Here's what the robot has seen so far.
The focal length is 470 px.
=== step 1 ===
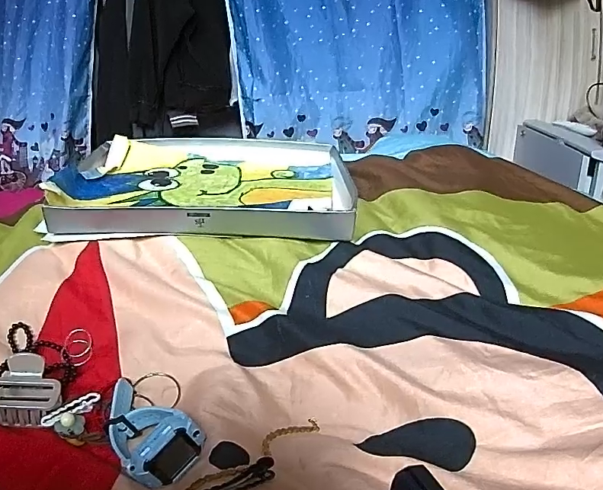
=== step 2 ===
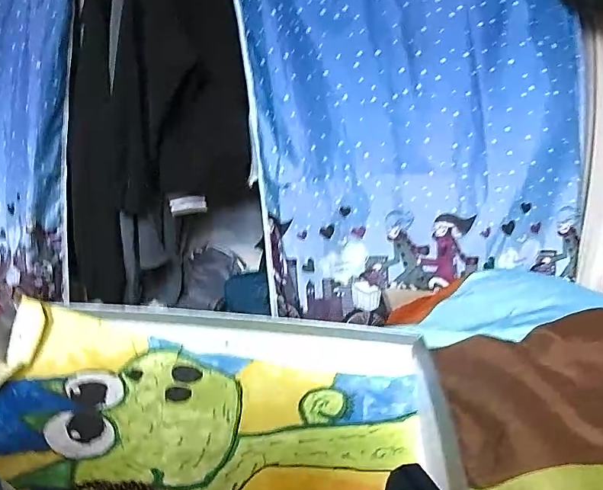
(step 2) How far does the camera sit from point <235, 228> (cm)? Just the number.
135.4
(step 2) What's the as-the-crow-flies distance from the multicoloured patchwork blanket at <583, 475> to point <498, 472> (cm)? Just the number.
6.6
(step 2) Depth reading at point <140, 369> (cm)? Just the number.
34.1
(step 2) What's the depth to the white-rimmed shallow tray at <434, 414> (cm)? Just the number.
29.6
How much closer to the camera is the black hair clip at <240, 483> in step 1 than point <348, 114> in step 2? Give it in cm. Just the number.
58.7
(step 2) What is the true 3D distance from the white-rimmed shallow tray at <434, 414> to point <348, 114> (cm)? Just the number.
65.9
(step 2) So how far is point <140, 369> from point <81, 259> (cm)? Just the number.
71.7
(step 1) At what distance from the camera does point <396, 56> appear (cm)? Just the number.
112.7
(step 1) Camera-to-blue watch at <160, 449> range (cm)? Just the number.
27.3
